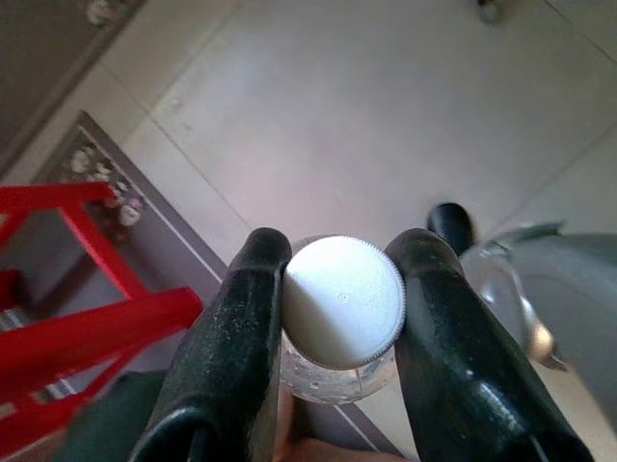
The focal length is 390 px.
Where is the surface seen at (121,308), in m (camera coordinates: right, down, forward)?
(-0.284, 0.116, 0.587)

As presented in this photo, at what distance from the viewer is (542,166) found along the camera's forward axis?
580 mm

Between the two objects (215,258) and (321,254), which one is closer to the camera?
(321,254)

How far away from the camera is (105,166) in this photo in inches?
29.70

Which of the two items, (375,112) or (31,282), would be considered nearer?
(375,112)

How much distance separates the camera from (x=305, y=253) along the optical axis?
3.24 inches

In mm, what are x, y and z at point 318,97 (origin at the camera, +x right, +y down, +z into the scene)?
(10, -218, 644)

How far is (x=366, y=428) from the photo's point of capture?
721 mm

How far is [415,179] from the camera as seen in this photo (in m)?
0.614

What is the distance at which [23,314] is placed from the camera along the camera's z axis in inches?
33.30

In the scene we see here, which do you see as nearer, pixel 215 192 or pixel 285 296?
pixel 285 296

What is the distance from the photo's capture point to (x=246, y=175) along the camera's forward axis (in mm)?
687

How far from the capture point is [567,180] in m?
0.574

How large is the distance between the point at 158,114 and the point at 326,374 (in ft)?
2.380

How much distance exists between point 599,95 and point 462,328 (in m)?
0.666

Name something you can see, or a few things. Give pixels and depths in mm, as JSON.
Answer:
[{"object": "white ribbed cap", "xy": [344, 300], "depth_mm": 78}]

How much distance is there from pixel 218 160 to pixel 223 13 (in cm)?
25.3

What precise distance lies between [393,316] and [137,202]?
76.0 cm
